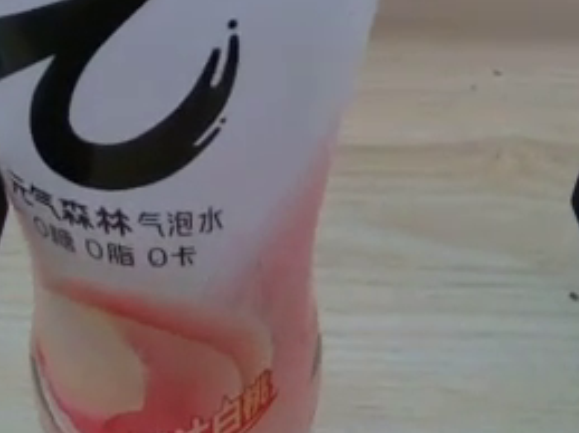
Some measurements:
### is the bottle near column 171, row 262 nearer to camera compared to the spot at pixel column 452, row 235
yes

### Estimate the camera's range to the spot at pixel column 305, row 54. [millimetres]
I'd estimate 90 mm.

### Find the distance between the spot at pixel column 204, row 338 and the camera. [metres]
It's about 0.124 m away.

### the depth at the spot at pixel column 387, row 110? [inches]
Somewhere near 12.2 in.

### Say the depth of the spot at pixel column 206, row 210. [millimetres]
Estimated at 101 mm.

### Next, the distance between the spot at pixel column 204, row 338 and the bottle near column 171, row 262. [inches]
0.9 in or so.

